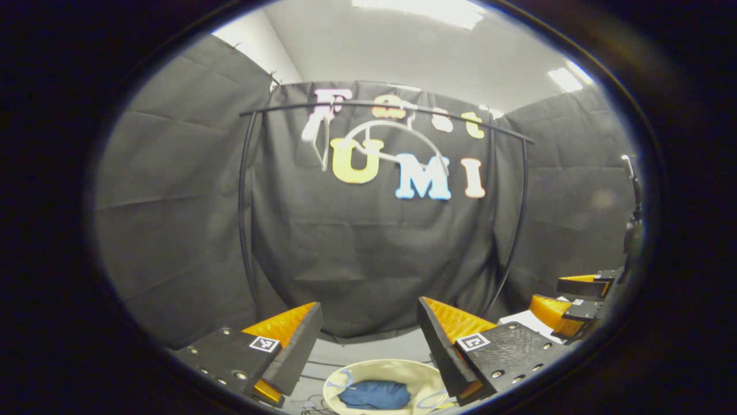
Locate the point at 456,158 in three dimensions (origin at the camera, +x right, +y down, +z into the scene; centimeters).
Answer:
(53.9, -35.7, 99.5)

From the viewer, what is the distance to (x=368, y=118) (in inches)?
37.39

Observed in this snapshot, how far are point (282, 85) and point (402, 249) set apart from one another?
4.688ft

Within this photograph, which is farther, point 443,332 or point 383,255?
point 383,255

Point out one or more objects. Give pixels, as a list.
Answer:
- rail (386,106)
- hamper (384,373)
- blue clothes (374,395)

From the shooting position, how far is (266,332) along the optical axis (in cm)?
8.5

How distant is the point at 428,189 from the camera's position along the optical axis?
1.003 meters

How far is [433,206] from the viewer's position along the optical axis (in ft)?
3.249

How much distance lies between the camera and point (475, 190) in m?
1.014

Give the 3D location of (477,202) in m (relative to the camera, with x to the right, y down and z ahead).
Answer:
(0.693, -0.051, 1.019)

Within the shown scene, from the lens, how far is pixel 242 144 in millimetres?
790

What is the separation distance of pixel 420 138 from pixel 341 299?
44.16 inches

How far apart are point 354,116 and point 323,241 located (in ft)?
2.672

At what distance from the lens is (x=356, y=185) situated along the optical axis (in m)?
0.942

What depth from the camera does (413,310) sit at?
93.2cm

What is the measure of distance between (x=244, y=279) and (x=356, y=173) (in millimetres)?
911

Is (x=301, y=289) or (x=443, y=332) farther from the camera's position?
(x=301, y=289)
